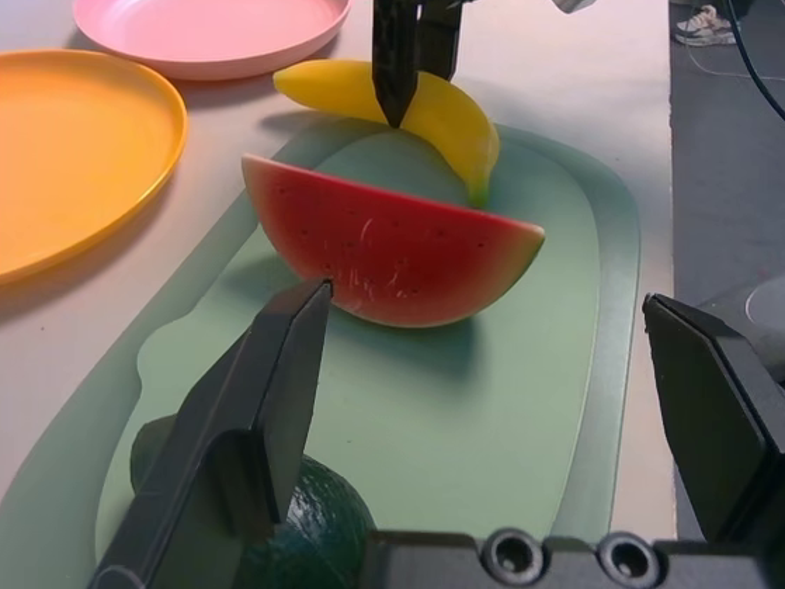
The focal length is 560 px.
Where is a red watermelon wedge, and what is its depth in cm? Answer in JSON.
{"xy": [409, 260], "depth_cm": 21.4}
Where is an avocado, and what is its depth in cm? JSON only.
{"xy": [306, 568], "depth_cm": 13.3}
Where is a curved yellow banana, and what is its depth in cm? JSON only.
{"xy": [447, 118], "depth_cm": 32.2}
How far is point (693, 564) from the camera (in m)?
0.058
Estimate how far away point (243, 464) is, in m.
0.081
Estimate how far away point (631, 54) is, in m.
0.429
